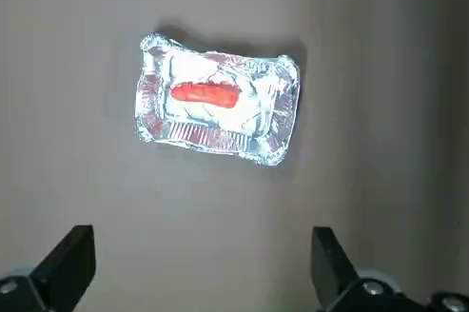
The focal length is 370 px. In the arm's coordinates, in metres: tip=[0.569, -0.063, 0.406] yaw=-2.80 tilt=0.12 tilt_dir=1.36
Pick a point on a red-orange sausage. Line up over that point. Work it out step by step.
Red-orange sausage: at (205, 94)
Spot straight below the gripper: (240, 88)
Error right in the picture ≈ -0.049 m
Error up in the picture ≈ -0.008 m
Picture right, in the arm's axes = (cos(yaw), sin(yaw)) = (cos(-2.80), sin(-2.80)) = (-0.942, -0.335)
Picture up, in the arm's axes = (-sin(yaw), cos(yaw)) = (0.335, -0.942)
Move = error right × picture right + error up × picture up = -0.049 × (-0.942, -0.335) + (-0.008) × (0.335, -0.942) = (0.043, 0.024) m
Goal = tip + move = (0.569, -0.063) + (0.043, 0.024) = (0.612, -0.039) m
Distance to move = √(0.043² + 0.024²) = 0.049 m
Lined up before moving (within 0.02 m)? 0.049 ≥ 0.02, so no
